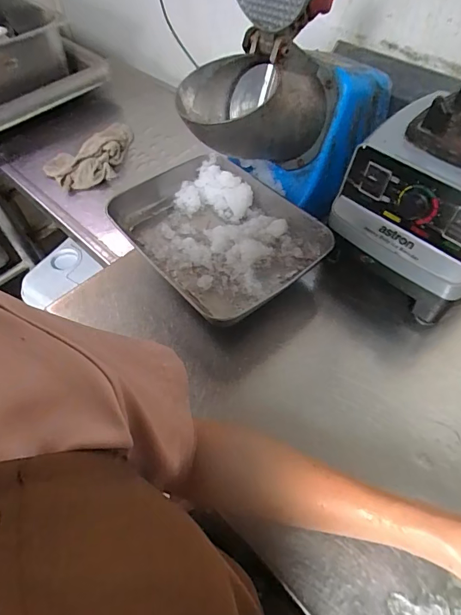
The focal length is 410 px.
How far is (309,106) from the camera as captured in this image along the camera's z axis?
468mm

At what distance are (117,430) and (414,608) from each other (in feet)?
1.027

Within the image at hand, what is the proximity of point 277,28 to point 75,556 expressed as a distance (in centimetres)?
48.6

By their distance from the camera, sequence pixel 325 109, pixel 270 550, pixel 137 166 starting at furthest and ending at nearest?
pixel 137 166
pixel 325 109
pixel 270 550

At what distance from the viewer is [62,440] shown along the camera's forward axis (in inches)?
6.83

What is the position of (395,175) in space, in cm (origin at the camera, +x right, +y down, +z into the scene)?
(18.0, -14.5, 44.0)

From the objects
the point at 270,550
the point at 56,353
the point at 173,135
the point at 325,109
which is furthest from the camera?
the point at 173,135

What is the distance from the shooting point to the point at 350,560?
0.372 m

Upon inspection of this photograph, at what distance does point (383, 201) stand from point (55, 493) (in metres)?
0.432

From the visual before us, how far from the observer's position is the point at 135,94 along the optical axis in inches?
41.95

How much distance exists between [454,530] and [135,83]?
1.154m

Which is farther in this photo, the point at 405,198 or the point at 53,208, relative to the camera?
the point at 53,208

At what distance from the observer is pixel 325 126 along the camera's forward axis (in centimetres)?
50.3

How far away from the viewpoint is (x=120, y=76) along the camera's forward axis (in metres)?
1.084

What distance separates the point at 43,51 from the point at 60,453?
1.260 meters

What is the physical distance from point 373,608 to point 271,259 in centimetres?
36.1

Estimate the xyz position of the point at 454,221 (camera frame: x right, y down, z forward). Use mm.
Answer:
(231, -90, 419)

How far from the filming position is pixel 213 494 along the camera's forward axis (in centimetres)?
34.8

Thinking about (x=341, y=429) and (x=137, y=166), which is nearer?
(x=341, y=429)

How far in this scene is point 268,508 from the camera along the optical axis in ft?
1.100

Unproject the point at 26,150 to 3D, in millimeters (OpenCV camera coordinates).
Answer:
(-468, -361, 902)

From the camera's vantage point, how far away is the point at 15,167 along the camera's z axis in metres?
0.869
